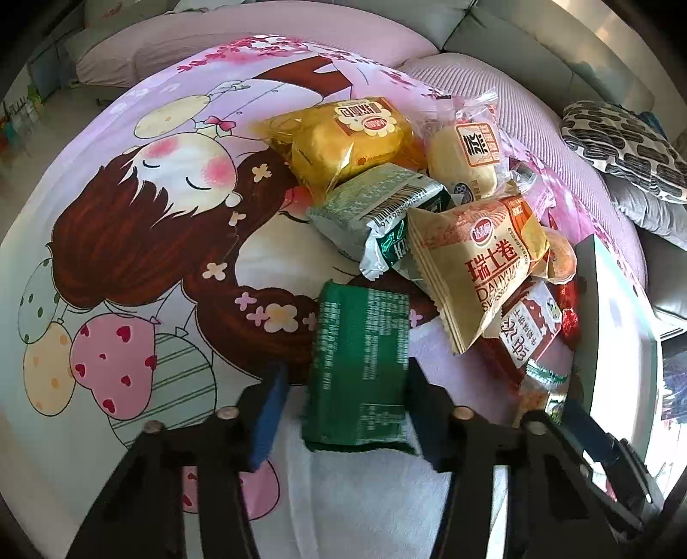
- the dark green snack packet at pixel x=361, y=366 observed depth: 10 centimetres
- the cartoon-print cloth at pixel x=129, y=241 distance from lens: 12 centimetres
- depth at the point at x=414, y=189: 12 centimetres
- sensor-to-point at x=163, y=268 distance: 12 centimetres
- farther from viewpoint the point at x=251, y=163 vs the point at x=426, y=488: The point at x=251, y=163
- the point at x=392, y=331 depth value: 11 centimetres
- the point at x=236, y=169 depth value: 15 centimetres
